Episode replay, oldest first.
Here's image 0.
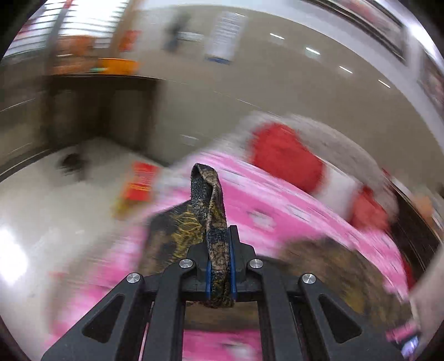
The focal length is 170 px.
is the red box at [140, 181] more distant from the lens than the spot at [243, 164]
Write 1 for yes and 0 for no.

1

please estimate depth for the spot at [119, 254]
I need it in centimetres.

21.7

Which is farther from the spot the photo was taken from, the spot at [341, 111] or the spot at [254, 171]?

spot at [341, 111]

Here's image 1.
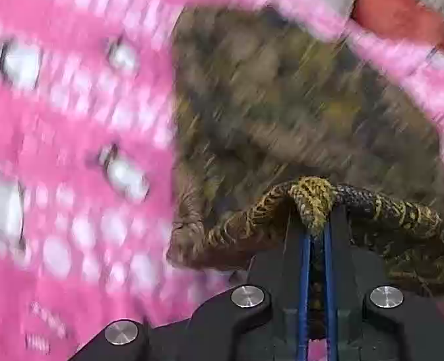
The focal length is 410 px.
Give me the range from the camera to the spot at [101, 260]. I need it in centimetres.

25.3

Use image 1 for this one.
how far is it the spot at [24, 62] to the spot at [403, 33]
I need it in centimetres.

105.3

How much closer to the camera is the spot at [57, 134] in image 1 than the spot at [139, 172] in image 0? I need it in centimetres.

68.6

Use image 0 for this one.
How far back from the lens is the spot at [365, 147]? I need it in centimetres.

96.9

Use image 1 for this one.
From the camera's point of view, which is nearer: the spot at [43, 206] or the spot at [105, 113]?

spot at [43, 206]

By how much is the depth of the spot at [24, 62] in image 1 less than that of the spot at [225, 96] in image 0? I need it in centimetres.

89.6

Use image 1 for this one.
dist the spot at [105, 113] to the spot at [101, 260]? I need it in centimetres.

13.1

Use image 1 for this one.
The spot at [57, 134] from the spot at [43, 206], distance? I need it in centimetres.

6.4

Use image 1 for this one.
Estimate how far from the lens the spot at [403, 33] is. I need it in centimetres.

102.9

